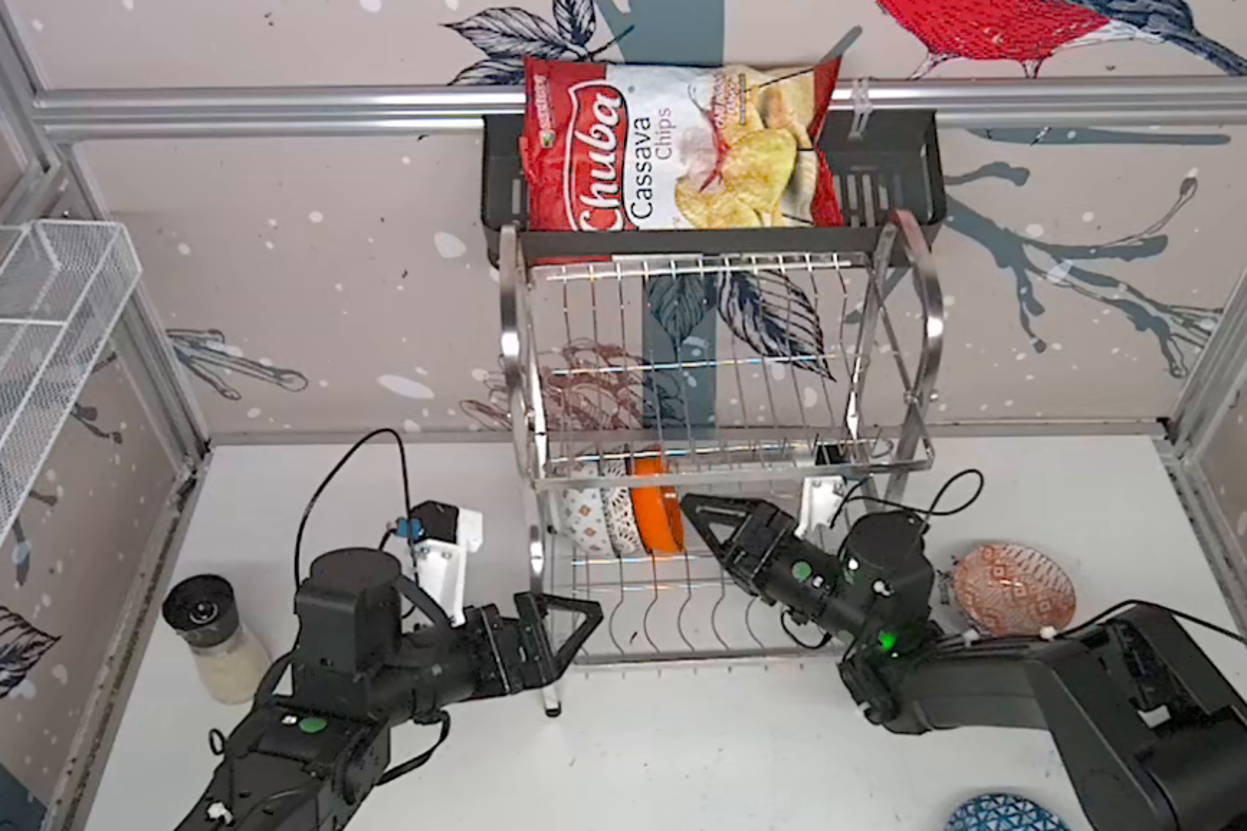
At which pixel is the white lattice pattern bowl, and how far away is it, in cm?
(622, 516), 100.5 cm
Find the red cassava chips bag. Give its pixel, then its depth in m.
(609, 148), 0.910 m
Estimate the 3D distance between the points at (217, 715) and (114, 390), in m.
0.408
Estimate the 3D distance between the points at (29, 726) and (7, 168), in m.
0.520
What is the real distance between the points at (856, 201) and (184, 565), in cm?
80.4
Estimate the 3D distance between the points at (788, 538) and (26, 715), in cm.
70.9
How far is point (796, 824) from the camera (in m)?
0.929
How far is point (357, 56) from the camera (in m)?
0.941
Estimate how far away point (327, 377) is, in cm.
123.5
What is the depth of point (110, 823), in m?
0.945
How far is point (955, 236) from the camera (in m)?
1.101
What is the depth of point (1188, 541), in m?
1.159
